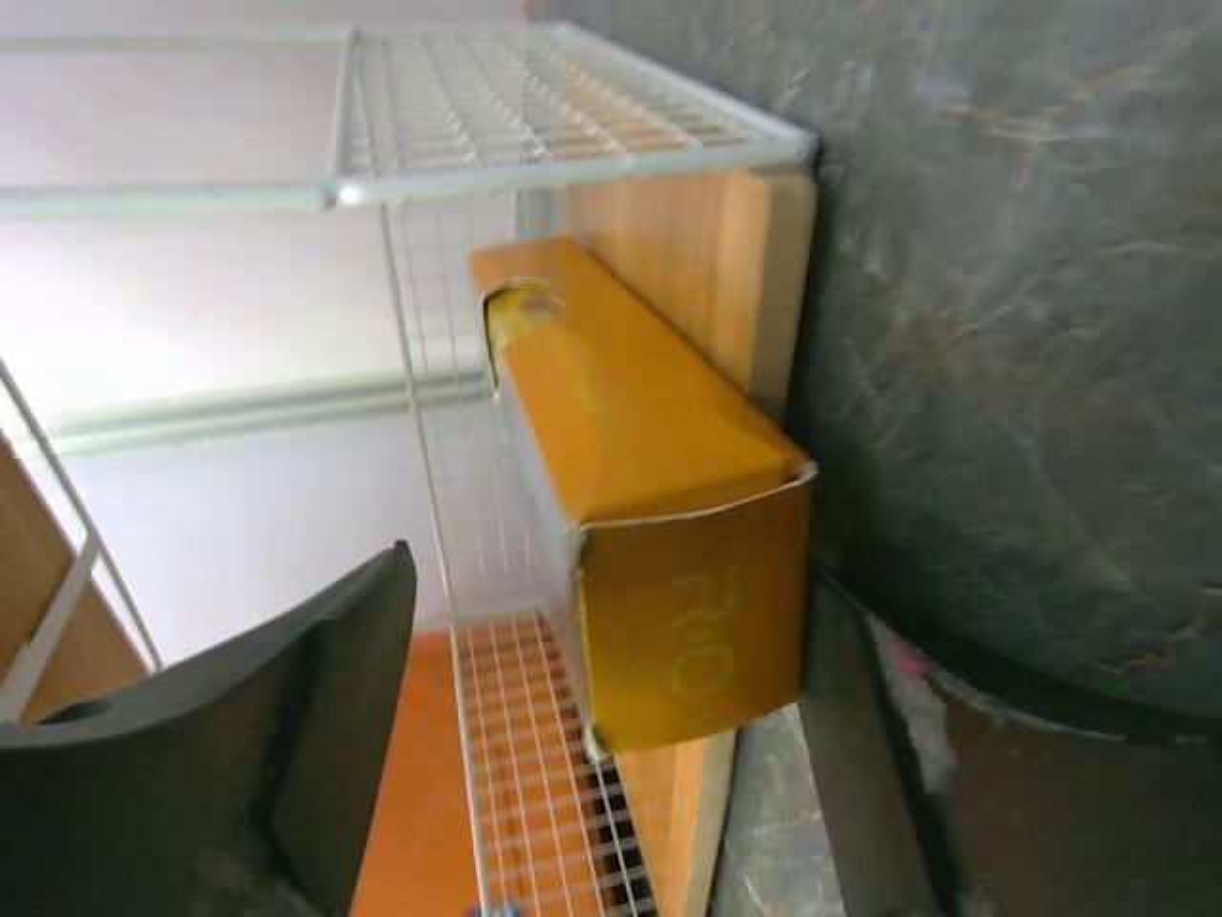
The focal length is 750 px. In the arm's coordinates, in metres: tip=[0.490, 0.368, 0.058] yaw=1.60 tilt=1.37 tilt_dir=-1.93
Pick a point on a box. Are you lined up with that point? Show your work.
Box: at (669, 495)
Going straight down, the gripper lands at: (797, 536)
Gap right in the picture ≈ 0.033 m, after correcting for the viewing angle (in raw pixels, the point is left of the landing spot)
Gap up in the picture ≈ 0.034 m
Picture right, in the arm's axes = (cos(yaw), sin(yaw)) = (cos(1.60), sin(1.60)) = (-0.029, 1.000)
Picture up, in the arm's axes = (-sin(yaw), cos(yaw)) = (-1.000, -0.029)
Move = gap right × picture right + gap up × picture up = 0.033 × (-0.029, 1.000) + 0.034 × (-1.000, -0.029) = (-0.035, 0.032) m
Goal = tip + move = (0.490, 0.368) + (-0.035, 0.032) = (0.455, 0.400) m
Length of the move = √((-0.035)² + 0.032²) = 0.047 m
Lined up (within 0.02 m)? 0.047 ≥ 0.02, so no
